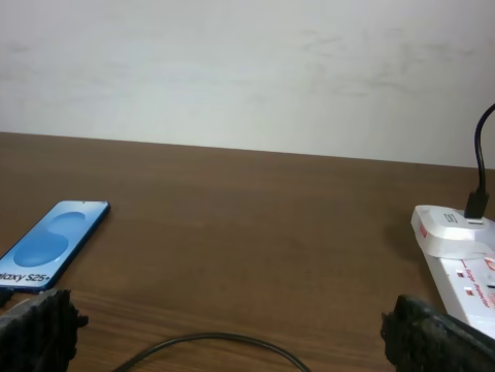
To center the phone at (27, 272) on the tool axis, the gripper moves 21 centimetres to the left and 15 centimetres down.
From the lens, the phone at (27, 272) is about 34 centimetres away.
